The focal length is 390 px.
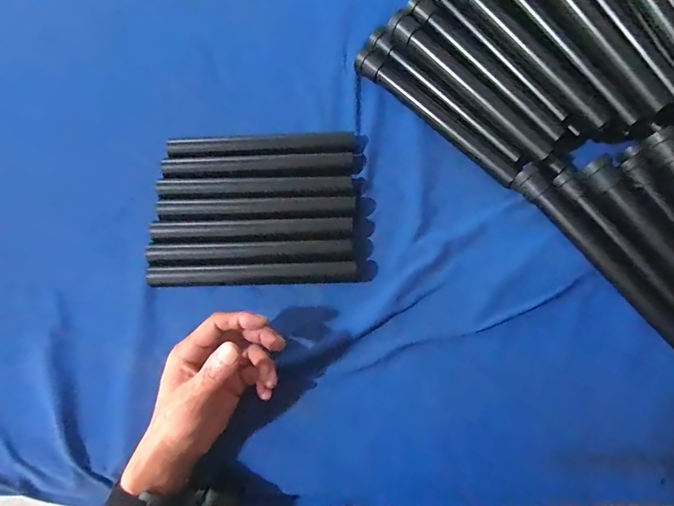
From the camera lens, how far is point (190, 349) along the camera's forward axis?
13.95 inches

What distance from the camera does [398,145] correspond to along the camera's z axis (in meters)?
0.480

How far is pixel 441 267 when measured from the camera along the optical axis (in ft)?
1.410

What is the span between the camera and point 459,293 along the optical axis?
420 millimetres

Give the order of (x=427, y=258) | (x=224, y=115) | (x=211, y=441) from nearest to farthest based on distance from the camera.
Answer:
(x=211, y=441), (x=427, y=258), (x=224, y=115)

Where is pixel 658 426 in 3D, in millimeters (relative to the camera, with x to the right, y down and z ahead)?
(329, 177, 374)

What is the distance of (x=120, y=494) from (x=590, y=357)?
46.8cm

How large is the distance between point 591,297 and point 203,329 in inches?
15.87

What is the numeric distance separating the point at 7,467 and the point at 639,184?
0.706m

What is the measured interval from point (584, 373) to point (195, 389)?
1.294ft

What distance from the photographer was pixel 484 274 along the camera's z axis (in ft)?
1.385

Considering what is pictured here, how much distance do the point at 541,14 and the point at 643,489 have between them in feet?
1.719

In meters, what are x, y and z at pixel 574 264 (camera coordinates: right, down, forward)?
(0.266, 0.013, 0.416)

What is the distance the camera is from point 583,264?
1.362 ft

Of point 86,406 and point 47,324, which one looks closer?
point 86,406

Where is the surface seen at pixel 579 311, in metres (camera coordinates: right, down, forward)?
(0.269, 0.064, 0.411)

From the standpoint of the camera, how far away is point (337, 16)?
0.580 meters

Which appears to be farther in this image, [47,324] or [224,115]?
[224,115]

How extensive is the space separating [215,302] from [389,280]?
0.193m

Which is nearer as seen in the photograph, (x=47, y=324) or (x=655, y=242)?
(x=655, y=242)

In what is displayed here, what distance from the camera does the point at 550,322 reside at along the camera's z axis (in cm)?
41.3

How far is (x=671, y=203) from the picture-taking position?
38.9 cm

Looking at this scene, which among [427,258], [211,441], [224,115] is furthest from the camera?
[224,115]
